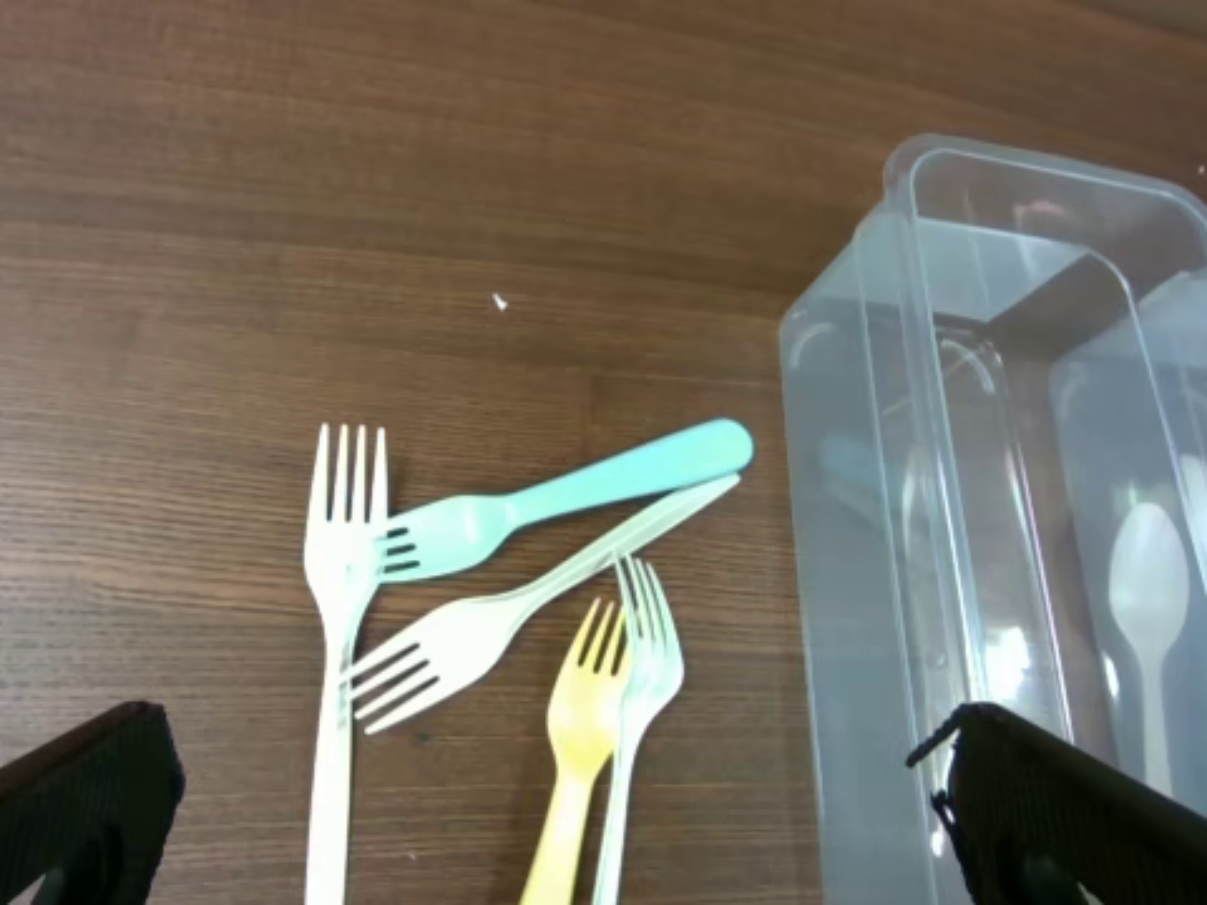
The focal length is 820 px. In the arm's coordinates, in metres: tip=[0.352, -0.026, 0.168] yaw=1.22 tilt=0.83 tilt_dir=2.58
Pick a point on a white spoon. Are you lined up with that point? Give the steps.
White spoon: at (1150, 586)
Spot straight below the gripper: (427, 745)
Offset right in the image ≈ 0.272 m
Offset up in the image ≈ 0.060 m
Image right, in the arm's axes = (cos(yaw), sin(yaw)) = (cos(1.22), sin(1.22)) = (0.344, 0.939)
Image up, in the arm's axes = (-sin(yaw), cos(yaw)) = (-0.939, 0.344)
Move = offset right · image right + offset up · image up = 0.272 · (0.344, 0.939) + 0.060 · (-0.939, 0.344) = (0.037, 0.276) m
Target = tip + move = (0.352, -0.026) + (0.037, 0.276) = (0.389, 0.250) m
Distance to move = √(0.037² + 0.276²) = 0.278 m
Lined up (within 0.02 m)? 0.278 ≥ 0.02, so no
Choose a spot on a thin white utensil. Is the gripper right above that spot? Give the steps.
Thin white utensil: at (441, 654)
Spot straight below the gripper: (427, 745)
Offset right in the image ≈ 0.002 m
Offset up in the image ≈ 0.029 m
Image right, in the arm's axes = (cos(yaw), sin(yaw)) = (cos(1.22), sin(1.22)) = (0.344, 0.939)
Image up, in the arm's axes = (-sin(yaw), cos(yaw)) = (-0.939, 0.344)
Move = offset right · image right + offset up · image up = 0.002 · (0.344, 0.939) + 0.029 · (-0.939, 0.344) = (-0.027, 0.012) m
Target = tip + move = (0.352, -0.026) + (-0.027, 0.012) = (0.325, -0.014) m
Distance to move = √((-0.027)² + 0.012²) = 0.030 m
Lined up (within 0.02 m)? 0.030 ≥ 0.02, so no
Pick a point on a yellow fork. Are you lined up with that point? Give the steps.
Yellow fork: at (584, 702)
Spot straight below the gripper: (427, 745)
Offset right in the image ≈ 0.051 m
Offset up in the image ≈ 0.014 m
Image right, in the arm's axes = (cos(yaw), sin(yaw)) = (cos(1.22), sin(1.22)) = (0.344, 0.939)
Image up, in the arm's axes = (-sin(yaw), cos(yaw)) = (-0.939, 0.344)
Move = offset right · image right + offset up · image up = 0.051 · (0.344, 0.939) + 0.014 · (-0.939, 0.344) = (0.004, 0.053) m
Target = tip + move = (0.352, -0.026) + (0.004, 0.053) = (0.356, 0.027) m
Distance to move = √(0.004² + 0.053²) = 0.053 m
Lined up (within 0.02 m)? 0.053 ≥ 0.02, so no
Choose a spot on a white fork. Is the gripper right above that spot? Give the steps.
White fork: at (340, 539)
Spot straight below the gripper: (427, 745)
Offset right in the image ≈ -0.034 m
Offset up in the image ≈ 0.065 m
Image right, in the arm's axes = (cos(yaw), sin(yaw)) = (cos(1.22), sin(1.22)) = (0.344, 0.939)
Image up, in the arm's axes = (-sin(yaw), cos(yaw)) = (-0.939, 0.344)
Move = offset right · image right + offset up · image up = -0.034 · (0.344, 0.939) + 0.065 · (-0.939, 0.344) = (-0.073, -0.010) m
Target = tip + move = (0.352, -0.026) + (-0.073, -0.010) = (0.279, -0.036) m
Distance to move = √((-0.073)² + (-0.010)²) = 0.074 m
Lined up (within 0.02 m)? 0.074 ≥ 0.02, so no
